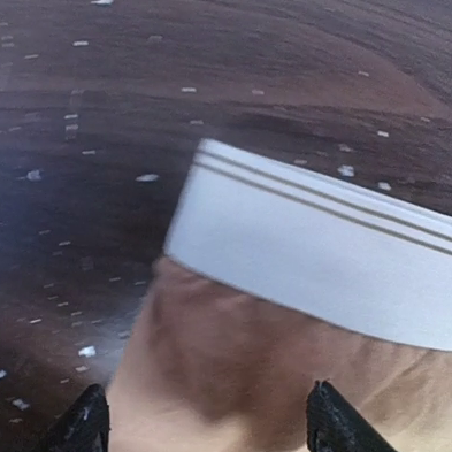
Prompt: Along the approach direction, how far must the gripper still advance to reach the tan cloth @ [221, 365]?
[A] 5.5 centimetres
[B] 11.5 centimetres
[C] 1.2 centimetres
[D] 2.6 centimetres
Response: D

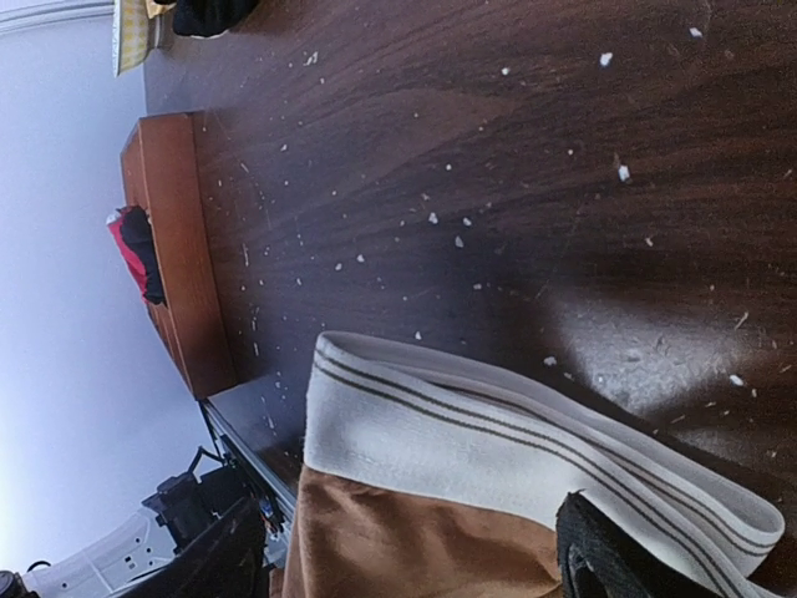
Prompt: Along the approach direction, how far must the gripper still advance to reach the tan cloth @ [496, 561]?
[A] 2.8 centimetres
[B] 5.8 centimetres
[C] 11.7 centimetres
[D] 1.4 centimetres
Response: D

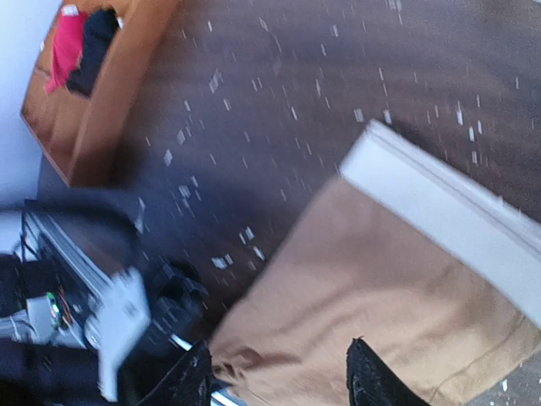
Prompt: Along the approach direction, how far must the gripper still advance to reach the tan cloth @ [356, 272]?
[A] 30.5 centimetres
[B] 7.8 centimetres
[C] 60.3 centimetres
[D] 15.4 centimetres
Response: B

